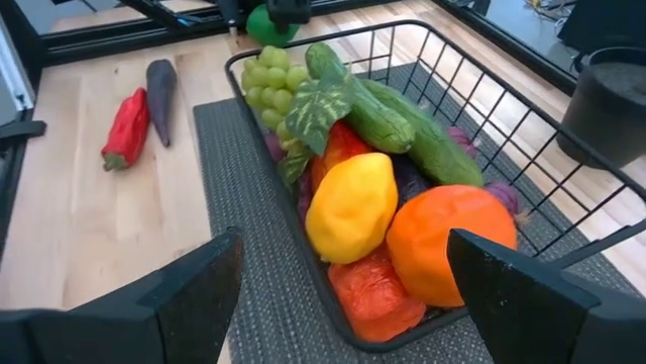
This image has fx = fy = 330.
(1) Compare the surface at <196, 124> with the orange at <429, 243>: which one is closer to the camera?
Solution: The orange at <429, 243> sits closer.
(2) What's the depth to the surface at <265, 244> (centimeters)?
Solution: Its depth is about 32.5 cm.
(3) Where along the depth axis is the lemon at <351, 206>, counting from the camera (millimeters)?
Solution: Estimated at 201 mm.
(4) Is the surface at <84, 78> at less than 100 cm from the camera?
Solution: yep
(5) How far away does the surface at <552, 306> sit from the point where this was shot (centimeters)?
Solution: 6.6 cm or so.
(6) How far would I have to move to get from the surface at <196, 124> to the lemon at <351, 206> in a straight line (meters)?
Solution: About 0.313 m, straight-line.
